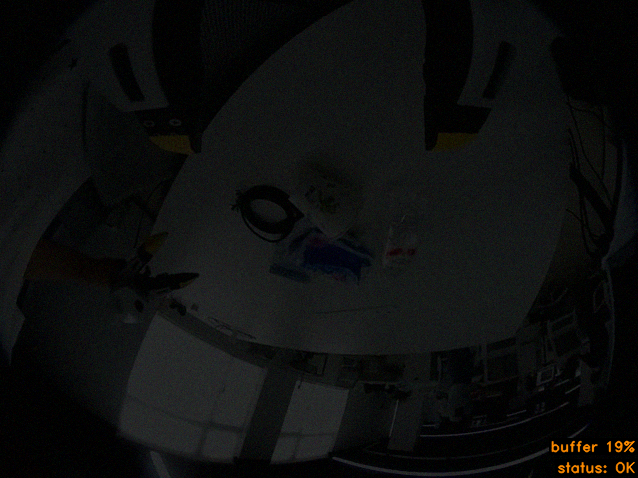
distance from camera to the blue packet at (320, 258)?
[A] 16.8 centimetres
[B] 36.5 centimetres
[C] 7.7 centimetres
[B] 36.5 centimetres
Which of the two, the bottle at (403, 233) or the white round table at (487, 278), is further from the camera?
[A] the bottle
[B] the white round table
[B] the white round table
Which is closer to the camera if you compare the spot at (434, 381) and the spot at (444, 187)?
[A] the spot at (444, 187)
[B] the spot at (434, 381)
[A] the spot at (444, 187)
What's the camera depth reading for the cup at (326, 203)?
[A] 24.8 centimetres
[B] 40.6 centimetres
[A] 24.8 centimetres
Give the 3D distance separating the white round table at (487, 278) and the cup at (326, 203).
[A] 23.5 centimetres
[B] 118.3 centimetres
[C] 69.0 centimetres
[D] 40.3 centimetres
[D] 40.3 centimetres
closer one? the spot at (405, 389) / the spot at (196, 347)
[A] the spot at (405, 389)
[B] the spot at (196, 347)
[B] the spot at (196, 347)
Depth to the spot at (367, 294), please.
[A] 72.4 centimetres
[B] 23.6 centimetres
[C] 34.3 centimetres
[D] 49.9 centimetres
[D] 49.9 centimetres
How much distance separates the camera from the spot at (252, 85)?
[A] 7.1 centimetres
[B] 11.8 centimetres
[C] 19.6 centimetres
[C] 19.6 centimetres
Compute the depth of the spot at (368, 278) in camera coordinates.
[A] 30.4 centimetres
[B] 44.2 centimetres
[B] 44.2 centimetres
